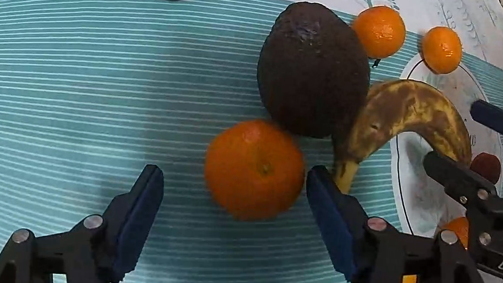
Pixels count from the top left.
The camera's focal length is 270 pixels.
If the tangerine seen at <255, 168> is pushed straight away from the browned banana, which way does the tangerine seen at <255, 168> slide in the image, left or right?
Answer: left
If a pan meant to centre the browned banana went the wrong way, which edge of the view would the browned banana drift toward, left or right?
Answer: right
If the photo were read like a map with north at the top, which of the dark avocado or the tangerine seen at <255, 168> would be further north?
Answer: the dark avocado
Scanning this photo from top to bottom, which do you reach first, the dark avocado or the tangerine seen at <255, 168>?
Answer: the dark avocado
